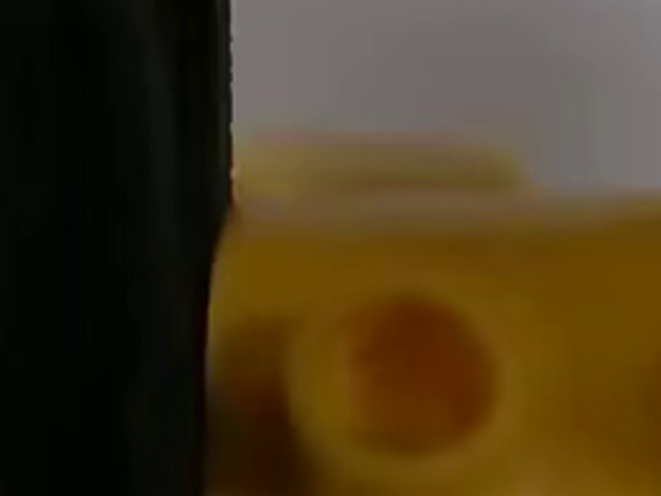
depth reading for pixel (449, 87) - 14.2cm
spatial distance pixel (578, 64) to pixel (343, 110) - 3.6cm
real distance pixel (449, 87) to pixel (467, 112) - 0.5cm
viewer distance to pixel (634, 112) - 13.9cm
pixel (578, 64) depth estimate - 14.5cm
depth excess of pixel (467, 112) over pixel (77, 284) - 10.5cm
